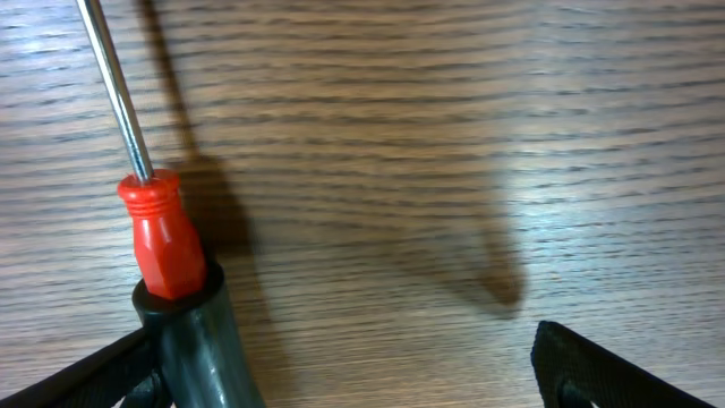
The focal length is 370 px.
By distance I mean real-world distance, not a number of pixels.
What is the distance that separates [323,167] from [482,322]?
2.55 inches

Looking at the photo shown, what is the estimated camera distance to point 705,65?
0.073 m

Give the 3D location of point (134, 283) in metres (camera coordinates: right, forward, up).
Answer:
(-0.055, 0.089, -0.020)

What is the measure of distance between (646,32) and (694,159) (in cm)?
3.5

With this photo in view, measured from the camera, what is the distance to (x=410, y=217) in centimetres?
8.5

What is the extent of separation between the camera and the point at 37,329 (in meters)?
0.094

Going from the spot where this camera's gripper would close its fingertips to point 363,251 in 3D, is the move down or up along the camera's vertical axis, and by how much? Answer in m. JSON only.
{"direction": "up", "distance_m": 0.023}

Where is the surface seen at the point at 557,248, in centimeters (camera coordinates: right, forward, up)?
(5.0, 9.3, -1.2)

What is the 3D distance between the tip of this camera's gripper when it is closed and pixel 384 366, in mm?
23

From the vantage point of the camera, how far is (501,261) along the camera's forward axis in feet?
0.306

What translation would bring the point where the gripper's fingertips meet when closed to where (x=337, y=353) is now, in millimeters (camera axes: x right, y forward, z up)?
(-6, 11, -9)

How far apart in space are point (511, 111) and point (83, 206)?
0.303ft

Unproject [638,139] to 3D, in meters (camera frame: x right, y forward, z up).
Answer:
(0.061, 0.079, 0.014)

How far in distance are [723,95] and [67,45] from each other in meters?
0.128

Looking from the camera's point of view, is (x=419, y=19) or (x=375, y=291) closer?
(x=419, y=19)

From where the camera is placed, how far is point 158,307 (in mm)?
72

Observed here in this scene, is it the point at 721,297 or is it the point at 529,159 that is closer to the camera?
the point at 529,159

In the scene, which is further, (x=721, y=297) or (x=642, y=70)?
(x=721, y=297)

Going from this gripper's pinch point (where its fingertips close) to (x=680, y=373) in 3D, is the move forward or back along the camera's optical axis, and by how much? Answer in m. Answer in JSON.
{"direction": "forward", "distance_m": 0.028}

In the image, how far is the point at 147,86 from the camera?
68 millimetres

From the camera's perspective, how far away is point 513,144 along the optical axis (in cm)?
7.8

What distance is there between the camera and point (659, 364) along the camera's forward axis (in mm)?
120

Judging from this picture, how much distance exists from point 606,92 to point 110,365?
0.363 ft

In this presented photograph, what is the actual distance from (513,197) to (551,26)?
0.036m

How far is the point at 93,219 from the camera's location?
0.080 meters
